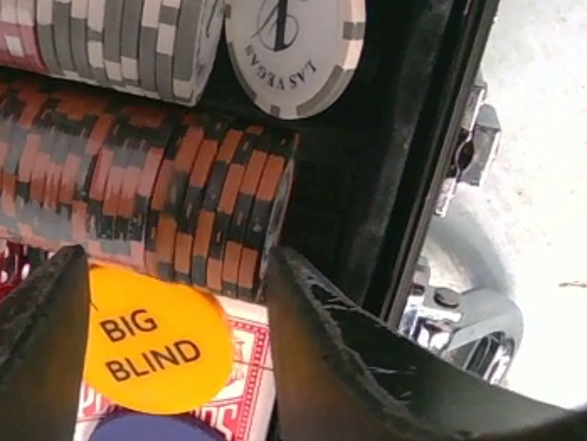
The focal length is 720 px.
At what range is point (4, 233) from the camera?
0.16 metres

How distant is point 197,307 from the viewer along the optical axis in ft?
0.58

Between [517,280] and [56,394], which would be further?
[517,280]

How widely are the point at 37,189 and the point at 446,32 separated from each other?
0.286 ft

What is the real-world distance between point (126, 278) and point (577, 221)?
110mm

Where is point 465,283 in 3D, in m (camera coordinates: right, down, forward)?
(0.043, 0.016, 0.197)

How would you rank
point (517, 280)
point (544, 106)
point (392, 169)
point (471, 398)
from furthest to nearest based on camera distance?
point (517, 280) → point (544, 106) → point (392, 169) → point (471, 398)

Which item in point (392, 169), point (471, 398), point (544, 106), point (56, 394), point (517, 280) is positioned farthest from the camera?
point (517, 280)

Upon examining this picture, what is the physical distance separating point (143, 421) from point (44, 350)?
0.367 feet

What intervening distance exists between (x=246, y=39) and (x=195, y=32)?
0.03 m

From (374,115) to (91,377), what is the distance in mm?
109

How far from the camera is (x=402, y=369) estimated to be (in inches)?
3.43

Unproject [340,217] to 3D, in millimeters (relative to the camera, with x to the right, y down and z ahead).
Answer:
(9, -1, 155)

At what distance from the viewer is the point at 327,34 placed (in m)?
0.14

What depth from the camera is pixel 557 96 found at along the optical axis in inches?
6.80

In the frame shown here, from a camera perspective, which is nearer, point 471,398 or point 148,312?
point 471,398

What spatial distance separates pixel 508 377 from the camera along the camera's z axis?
0.697ft

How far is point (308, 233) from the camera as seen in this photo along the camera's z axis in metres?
0.16

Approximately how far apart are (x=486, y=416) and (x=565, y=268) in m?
0.13

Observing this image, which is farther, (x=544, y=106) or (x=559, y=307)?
(x=559, y=307)

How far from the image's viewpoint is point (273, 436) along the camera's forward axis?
0.20 metres

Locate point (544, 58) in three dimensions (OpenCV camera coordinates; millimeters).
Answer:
(55, -36, 168)

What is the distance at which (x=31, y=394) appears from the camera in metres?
0.09
